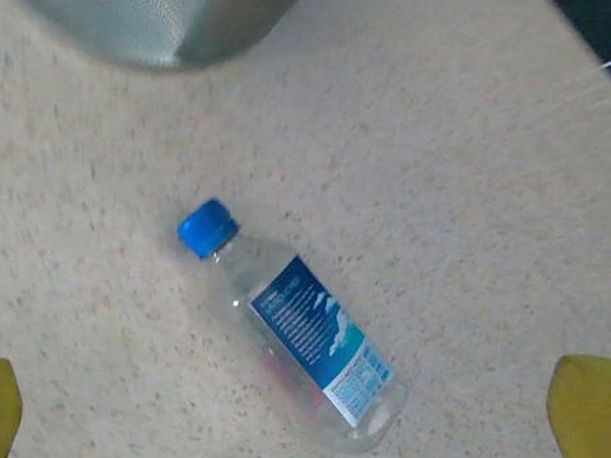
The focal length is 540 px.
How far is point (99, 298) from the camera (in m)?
0.299
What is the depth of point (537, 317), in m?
0.427
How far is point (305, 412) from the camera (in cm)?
33.0
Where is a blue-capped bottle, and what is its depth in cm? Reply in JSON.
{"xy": [349, 391], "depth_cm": 28.6}
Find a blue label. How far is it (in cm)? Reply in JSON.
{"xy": [319, 332], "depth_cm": 28.6}
